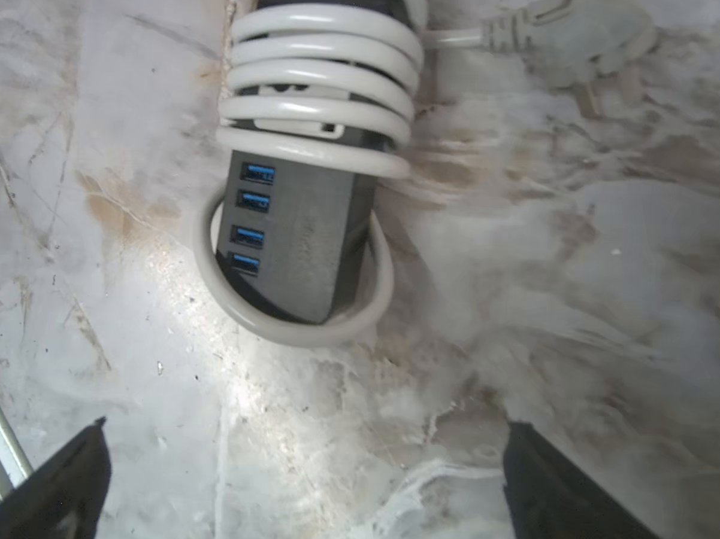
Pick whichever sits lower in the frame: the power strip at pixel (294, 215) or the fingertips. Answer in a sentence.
In the frame, the fingertips appear lower than the power strip at pixel (294, 215).
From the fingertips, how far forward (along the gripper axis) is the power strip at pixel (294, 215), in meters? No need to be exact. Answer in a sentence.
Along where the gripper points, the separation between its tips and the power strip at pixel (294, 215) is 0.06 m.
